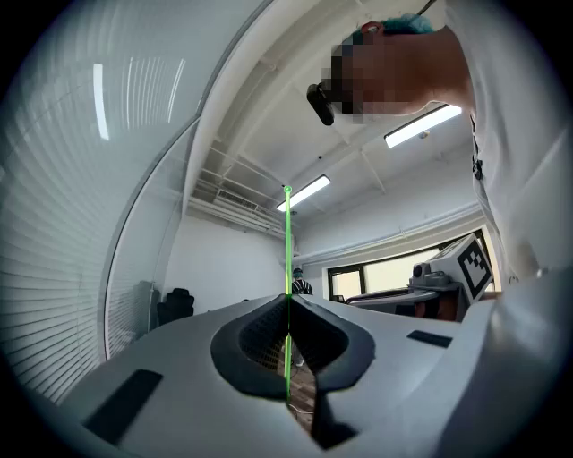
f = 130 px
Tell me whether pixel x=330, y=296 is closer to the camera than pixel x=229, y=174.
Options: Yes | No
No
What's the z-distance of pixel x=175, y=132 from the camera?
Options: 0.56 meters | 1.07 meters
0.56 meters
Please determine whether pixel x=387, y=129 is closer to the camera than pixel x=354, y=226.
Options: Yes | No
Yes
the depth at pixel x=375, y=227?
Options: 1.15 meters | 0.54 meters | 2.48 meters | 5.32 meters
2.48 meters
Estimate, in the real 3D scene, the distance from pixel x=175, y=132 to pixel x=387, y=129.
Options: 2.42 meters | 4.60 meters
2.42 meters
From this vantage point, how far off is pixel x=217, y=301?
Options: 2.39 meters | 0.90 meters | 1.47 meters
2.39 meters
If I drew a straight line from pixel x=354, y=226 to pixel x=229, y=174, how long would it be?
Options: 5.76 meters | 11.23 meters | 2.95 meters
2.95 meters
